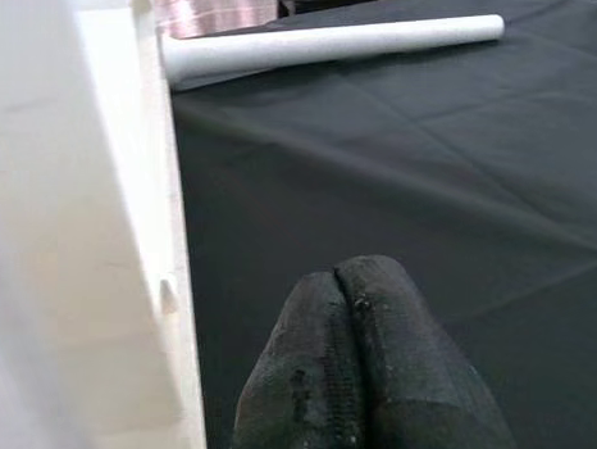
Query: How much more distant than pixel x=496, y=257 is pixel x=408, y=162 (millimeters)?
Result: 88 mm
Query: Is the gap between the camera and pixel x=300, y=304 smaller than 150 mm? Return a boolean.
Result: true
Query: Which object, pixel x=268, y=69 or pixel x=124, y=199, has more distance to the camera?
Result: pixel x=268, y=69
